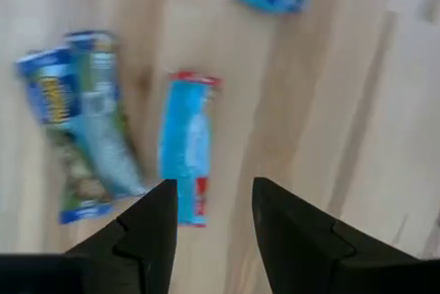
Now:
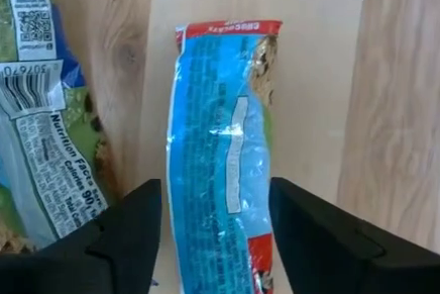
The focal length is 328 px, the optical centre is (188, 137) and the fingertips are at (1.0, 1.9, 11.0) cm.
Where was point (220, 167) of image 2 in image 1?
[184, 144]
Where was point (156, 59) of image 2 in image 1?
[157, 86]
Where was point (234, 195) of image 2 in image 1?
[191, 157]
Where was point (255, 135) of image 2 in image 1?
[203, 131]
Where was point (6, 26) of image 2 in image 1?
[92, 75]
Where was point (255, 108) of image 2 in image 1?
[204, 119]
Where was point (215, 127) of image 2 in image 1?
[185, 126]
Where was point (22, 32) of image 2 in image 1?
[98, 78]
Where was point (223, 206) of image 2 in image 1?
[185, 162]
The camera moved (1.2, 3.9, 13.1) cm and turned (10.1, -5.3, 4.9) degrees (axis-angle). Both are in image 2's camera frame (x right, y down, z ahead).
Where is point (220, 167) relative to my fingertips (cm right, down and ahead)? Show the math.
Match in image 1: (184, 144)
Lens distortion: small
Corrected for the turn = (184, 144) rotated by (-10.1, 5.3, -4.9) degrees = (218, 202)
Parallax in y = 202 − 167 = 35 px
Pixels from centre = 202 − 137 = 65 px
Depth = (focal length × move down − pixels from centre × move ahead) ÷ parallax = (328 × 3.9 − 65 × 13.1) ÷ 35 = (1279.2 − 851.5) ÷ 35 = 427.7 ÷ 35 = 12.2 cm
Right of the camera = (x − centre x) × depth ÷ focal length = (220 − 188) × 12.2 ÷ 328 = 1.2 cm
Down from the camera = (y − centre y) × depth ÷ focal length = (167 − 137) × 12.2 ÷ 328 = 1.1 cm
Offset = (right, down, depth) − fingertips = (1.2, 1.1, 12.2) − (1.0, 1.9, 11.0) = (0.2, -0.8, 1.2) cm
Between the fingers? maybe
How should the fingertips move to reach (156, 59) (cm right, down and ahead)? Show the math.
Match in image 1: (157, 86)
Lens distortion: small
Corrected for the turn = (157, 86) rotated by (-10.1, 5.3, -4.9) degrees = (186, 146)
Parallax in y = 146 − 59 = 87 px
Pixels from centre = 146 − 137 = 9 px
Depth = (focal length × move down − pixels from centre × move ahead) ÷ parallax = (328 × 3.9 − 9 × 13.1) ÷ 87 = (1279.2 − 117.9) ÷ 87 = 1161.3 ÷ 87 = 13.3 cm
Right of the camera = (x − centre x) × depth ÷ focal length = (156 − 188) × 13.3 ÷ 328 = -1.3 cm
Down from the camera = (y − centre y) × depth ÷ focal length = (59 − 137) × 13.3 ÷ 328 = -3.2 cm
Offset = (right, down, depth) − fingertips = (-1.3, -3.2, 13.3) − (1.0, 1.9, 11.0) = (-2.3, -5.1, 2.3) cm
Between the fingers? no
